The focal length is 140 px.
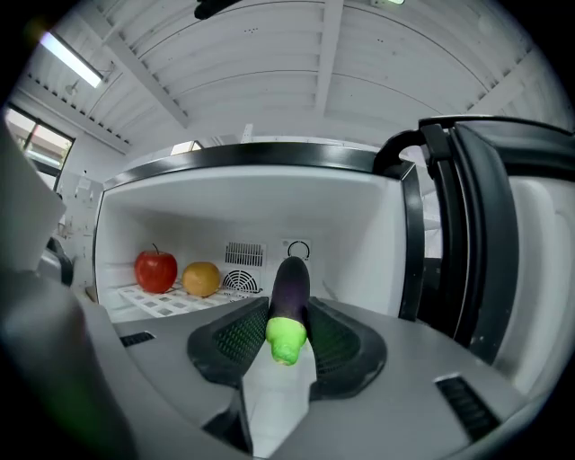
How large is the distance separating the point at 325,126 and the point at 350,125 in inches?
12.15

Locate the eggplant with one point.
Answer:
(289, 287)

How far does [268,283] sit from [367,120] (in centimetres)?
210.8

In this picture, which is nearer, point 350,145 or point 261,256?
point 261,256

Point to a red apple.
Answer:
(154, 270)

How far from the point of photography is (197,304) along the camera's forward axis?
175 mm

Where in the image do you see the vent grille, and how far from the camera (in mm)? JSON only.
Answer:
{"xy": [241, 256], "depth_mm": 290}

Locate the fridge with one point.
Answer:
(359, 234)

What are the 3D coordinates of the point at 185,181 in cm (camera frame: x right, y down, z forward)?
(-8.4, -4.0, 9.2)

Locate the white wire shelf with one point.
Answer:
(172, 301)

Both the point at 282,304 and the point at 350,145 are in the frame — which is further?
the point at 350,145

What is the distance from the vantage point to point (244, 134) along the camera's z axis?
793mm

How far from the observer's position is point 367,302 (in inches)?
3.65

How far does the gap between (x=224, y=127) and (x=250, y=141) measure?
1.220 meters

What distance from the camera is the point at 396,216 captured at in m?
0.077

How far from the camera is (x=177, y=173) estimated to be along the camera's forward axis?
0.297ft

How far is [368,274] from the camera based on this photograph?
0.097m

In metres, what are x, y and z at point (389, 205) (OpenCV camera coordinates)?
(0.070, -0.017, 0.081)

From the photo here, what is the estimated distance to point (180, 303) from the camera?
0.531 ft

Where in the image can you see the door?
(476, 243)

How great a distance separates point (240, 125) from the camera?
1.457m

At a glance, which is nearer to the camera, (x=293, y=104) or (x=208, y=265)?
(x=208, y=265)

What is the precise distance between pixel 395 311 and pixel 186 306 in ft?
0.814
